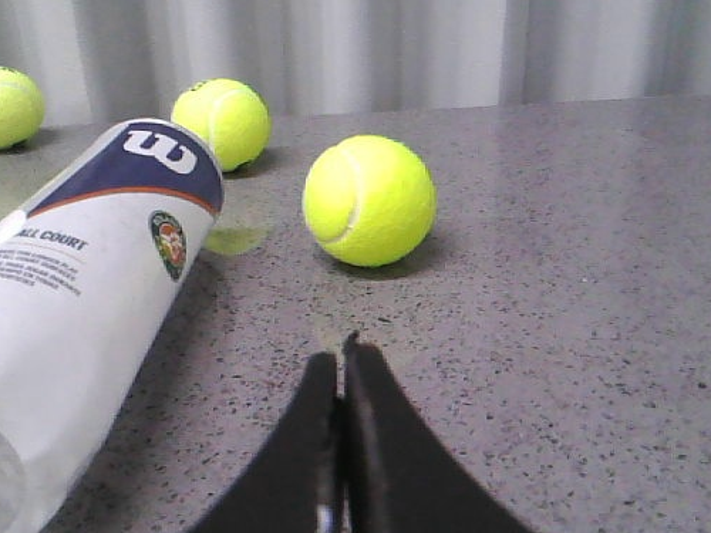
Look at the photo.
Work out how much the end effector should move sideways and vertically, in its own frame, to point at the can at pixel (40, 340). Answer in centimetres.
left 8.3 centimetres, then down 3.0 centimetres
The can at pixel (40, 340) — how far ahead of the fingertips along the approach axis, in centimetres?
7.1 centimetres
